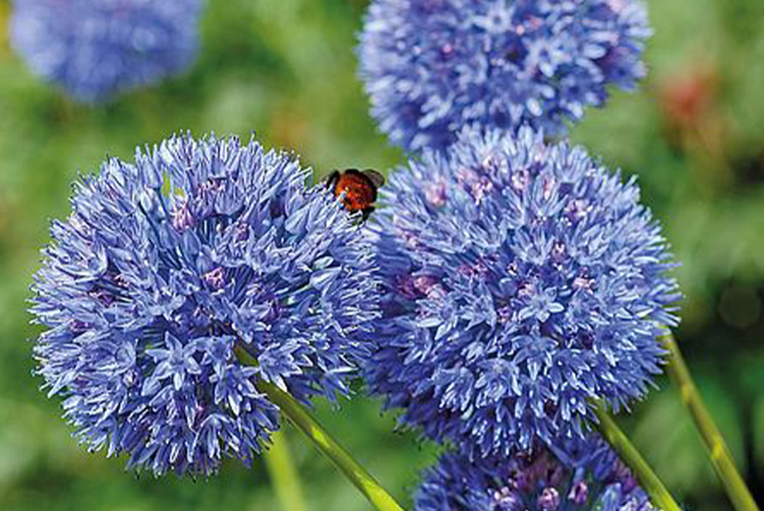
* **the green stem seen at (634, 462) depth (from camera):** 10.4 inches
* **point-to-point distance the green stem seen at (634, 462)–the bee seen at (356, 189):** 2.1 inches
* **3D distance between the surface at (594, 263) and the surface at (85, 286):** 2.6 inches
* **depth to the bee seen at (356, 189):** 11.0 inches
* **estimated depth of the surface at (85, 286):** 10.0 inches
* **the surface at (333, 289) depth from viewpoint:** 10.0 inches
